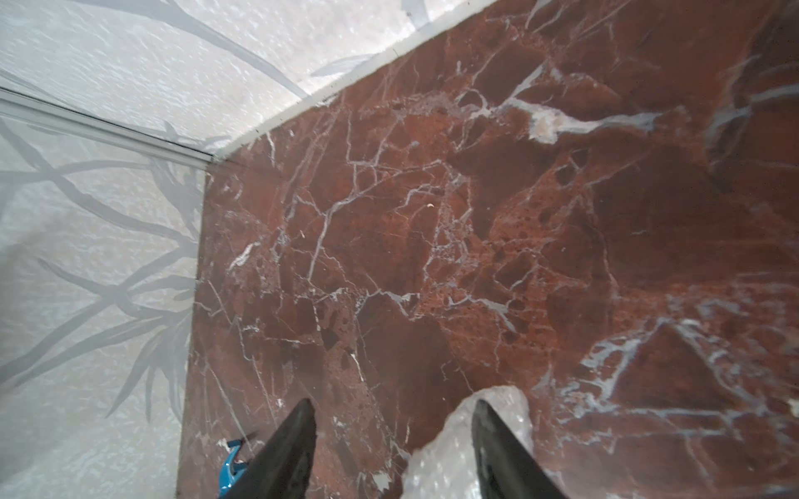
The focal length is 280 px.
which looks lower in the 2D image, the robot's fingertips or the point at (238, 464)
The point at (238, 464) is lower in the 2D image.
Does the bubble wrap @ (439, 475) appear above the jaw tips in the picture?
No.
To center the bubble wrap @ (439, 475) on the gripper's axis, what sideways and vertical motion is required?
It's 3.5 centimetres to the right and 14.2 centimetres down in the gripper's frame.
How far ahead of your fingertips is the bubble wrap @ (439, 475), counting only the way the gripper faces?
5.3 centimetres along the approach axis.
